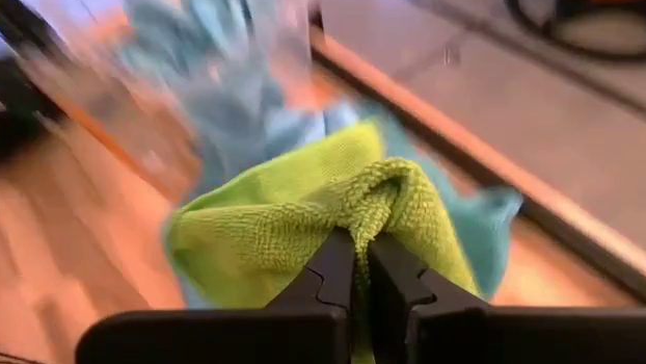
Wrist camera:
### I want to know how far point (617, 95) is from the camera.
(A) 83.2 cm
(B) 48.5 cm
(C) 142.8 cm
C

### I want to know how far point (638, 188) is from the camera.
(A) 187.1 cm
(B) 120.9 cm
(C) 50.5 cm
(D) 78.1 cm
B

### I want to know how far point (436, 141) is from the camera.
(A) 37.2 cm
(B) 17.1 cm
A

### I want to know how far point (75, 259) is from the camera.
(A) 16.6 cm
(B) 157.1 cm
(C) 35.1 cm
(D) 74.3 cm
C

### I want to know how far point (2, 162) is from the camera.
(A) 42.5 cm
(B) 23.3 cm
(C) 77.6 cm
A

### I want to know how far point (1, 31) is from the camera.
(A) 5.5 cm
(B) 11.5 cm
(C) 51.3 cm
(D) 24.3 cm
D

